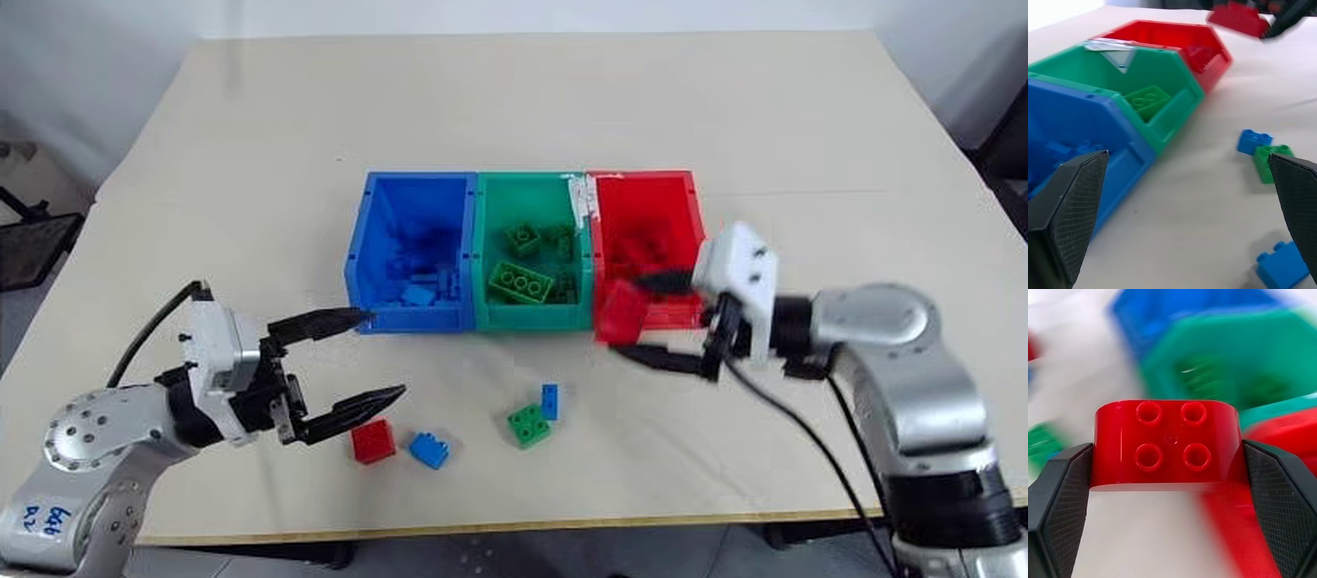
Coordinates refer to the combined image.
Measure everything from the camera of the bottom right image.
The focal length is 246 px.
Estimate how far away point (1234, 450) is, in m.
0.094
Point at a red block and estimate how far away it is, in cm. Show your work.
Position in the image: (1165, 445)
Edge pixels: (1094, 445), (1239, 445)
Size in the image = 1239 - 1094 = 145 px
Physical size ≈ 5.7 cm
Depth = focal length · physical size / size in the image = 246 · 5.7 / 145 = 9.7 cm
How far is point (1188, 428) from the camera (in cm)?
9.0
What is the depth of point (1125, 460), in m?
0.088
